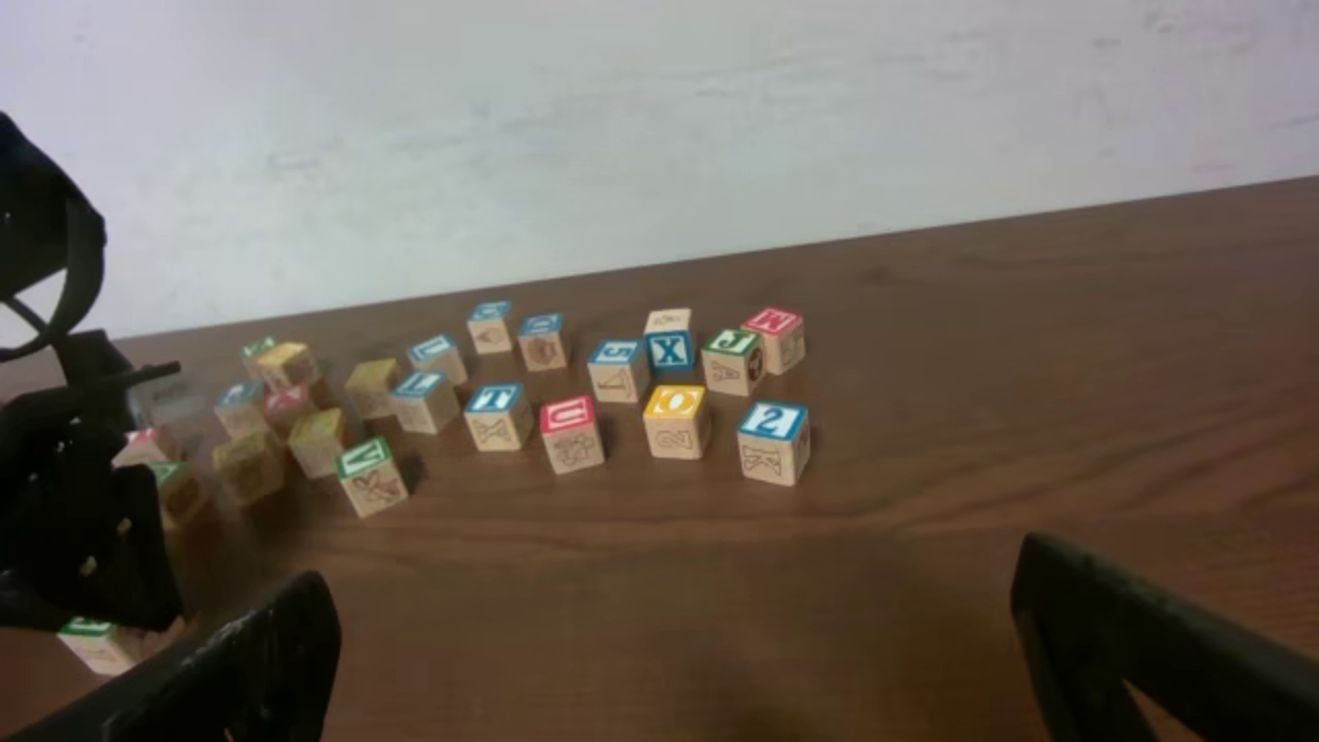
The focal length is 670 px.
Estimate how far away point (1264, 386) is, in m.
0.347
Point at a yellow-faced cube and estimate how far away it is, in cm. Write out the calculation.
Position in the image: (374, 380)
Edges: (373, 361), (373, 417)
Size in the image = 417 - 361 = 56 px
Physical size ≈ 4.0 cm
Depth = focal length * physical size / size in the image = 670 * 4.0 / 56 = 47.9 cm
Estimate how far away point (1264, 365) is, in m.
0.359
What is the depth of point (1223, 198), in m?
0.536
